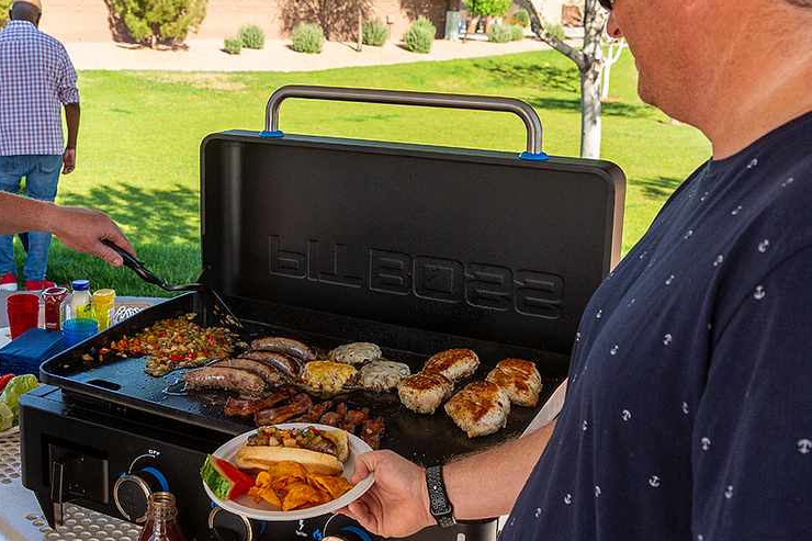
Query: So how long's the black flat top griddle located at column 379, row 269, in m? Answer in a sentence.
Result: I'd say 0.86 m.
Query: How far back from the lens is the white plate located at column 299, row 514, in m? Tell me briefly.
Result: 1.72 m from the camera.
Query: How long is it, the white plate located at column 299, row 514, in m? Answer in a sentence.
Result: I'd put the white plate located at column 299, row 514 at 0.19 m.
